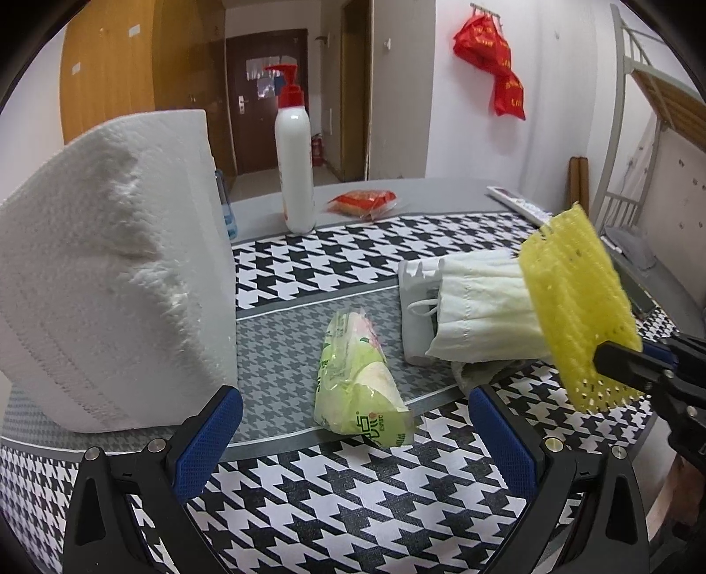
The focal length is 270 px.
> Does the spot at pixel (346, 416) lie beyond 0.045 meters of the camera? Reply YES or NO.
YES
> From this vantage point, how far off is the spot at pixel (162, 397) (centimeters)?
11.2
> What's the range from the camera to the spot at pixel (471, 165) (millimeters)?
1247
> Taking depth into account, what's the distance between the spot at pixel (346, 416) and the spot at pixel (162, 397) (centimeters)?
9.8
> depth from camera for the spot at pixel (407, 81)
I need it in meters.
1.075
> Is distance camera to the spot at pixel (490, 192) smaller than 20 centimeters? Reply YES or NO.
NO
